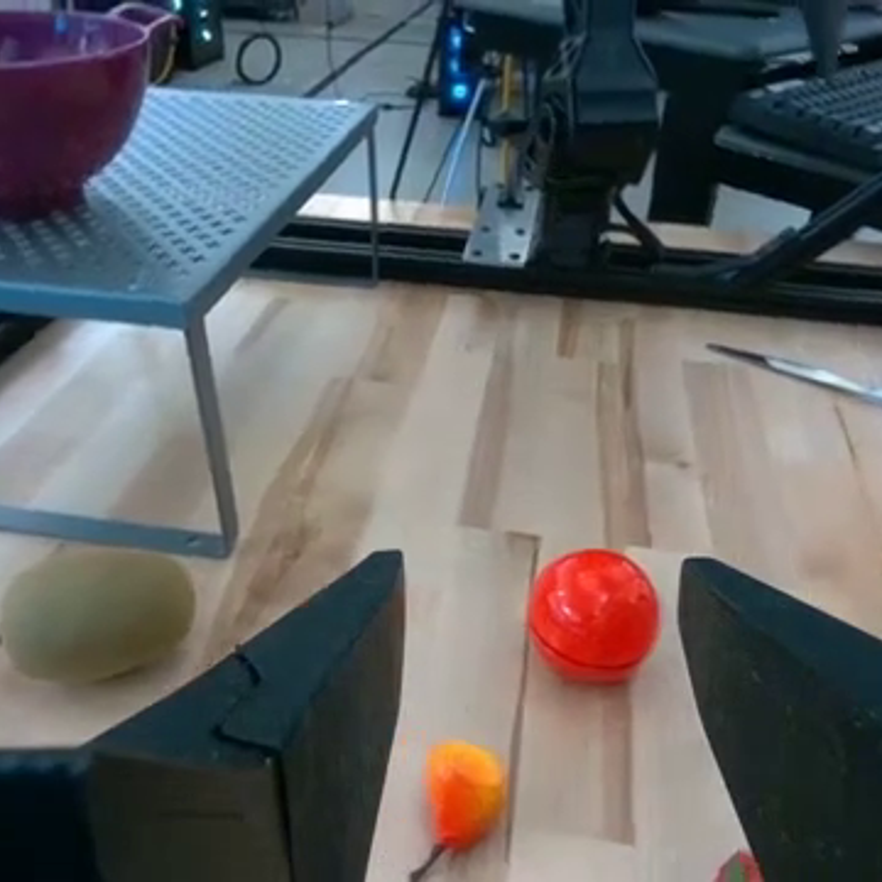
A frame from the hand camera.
**Question:** Estimate the red ball's real width, not how big it looks in the image. I need it in centimetres.
**Answer:** Roughly 5.1 cm.

**Question:** Could you estimate how far the red ball is from the camera? I need it in centimetres.
**Answer:** Roughly 31.4 cm.

**Question:** At what distance from the camera does the brown kiwi appear? I need it in centimetres.
**Answer:** Roughly 30.1 cm.

